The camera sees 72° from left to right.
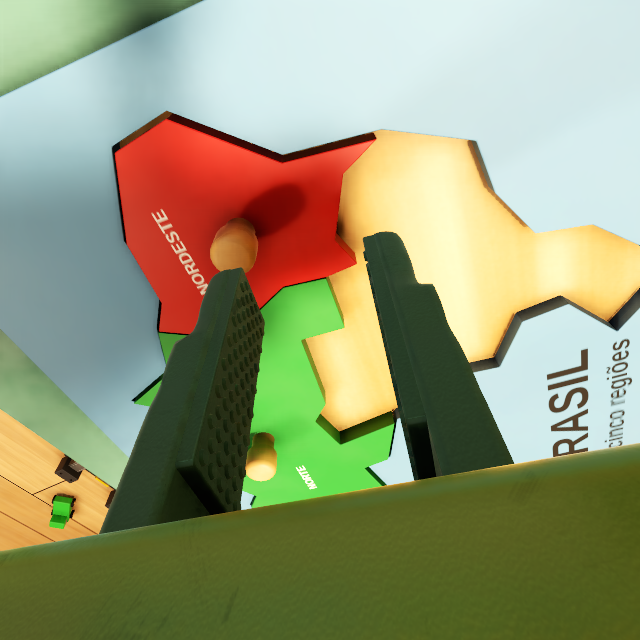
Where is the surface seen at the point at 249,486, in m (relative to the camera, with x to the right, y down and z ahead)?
(-0.043, 0.101, 0.264)

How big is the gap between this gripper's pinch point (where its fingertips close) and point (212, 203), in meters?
0.047

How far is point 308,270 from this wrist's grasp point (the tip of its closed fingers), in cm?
3.4

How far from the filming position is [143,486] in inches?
2.83

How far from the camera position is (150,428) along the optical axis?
83 millimetres

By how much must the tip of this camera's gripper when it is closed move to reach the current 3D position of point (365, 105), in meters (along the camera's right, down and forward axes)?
(0.018, -0.053, 0.000)

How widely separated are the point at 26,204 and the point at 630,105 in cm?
21.7

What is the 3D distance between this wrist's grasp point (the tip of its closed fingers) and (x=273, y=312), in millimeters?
51

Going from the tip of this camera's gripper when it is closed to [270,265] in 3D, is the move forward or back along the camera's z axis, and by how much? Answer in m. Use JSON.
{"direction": "forward", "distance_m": 0.032}

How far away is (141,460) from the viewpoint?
0.077 meters

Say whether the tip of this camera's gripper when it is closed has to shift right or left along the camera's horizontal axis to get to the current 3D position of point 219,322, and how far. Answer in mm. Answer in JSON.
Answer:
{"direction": "left", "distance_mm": 22}

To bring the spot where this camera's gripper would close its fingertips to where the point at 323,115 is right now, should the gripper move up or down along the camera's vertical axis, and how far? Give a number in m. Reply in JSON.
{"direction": "up", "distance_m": 0.050}

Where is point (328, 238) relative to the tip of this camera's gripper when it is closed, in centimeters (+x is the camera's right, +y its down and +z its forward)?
(0.7, -1.3, 2.6)

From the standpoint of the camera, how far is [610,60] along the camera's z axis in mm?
140

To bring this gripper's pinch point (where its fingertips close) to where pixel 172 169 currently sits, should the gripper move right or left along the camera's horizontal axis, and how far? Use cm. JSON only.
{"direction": "left", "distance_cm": 4.9}

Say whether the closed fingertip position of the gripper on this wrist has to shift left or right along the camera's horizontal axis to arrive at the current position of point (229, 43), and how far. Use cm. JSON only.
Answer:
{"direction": "left", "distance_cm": 2.5}

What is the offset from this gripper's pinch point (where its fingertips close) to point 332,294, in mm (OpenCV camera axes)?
(9, 8, 42)

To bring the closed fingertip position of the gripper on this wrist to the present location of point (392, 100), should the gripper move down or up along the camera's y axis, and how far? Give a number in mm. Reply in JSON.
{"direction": "up", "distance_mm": 54}

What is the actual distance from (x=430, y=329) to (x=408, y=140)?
10.1 cm

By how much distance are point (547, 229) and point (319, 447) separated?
0.158 meters
